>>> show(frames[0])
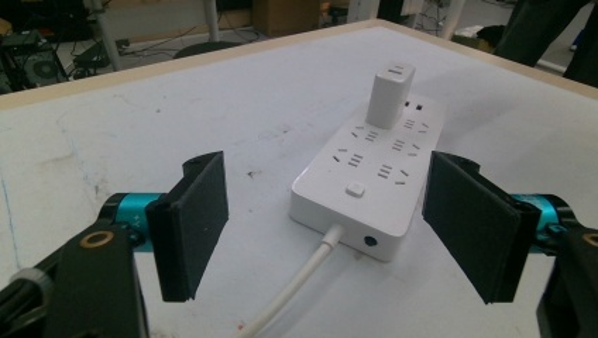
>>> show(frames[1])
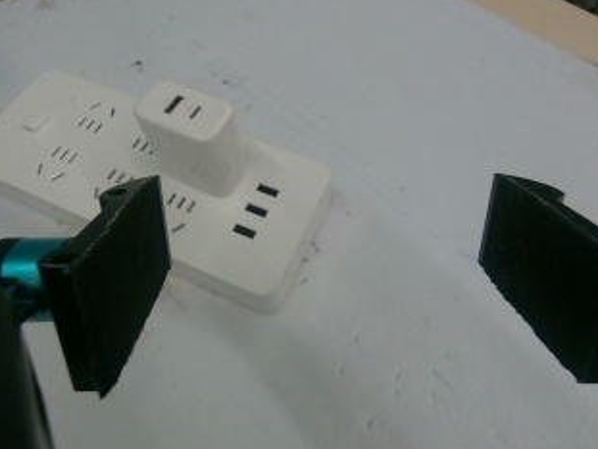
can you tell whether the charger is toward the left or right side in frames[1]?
left
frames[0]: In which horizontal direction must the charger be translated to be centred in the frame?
left
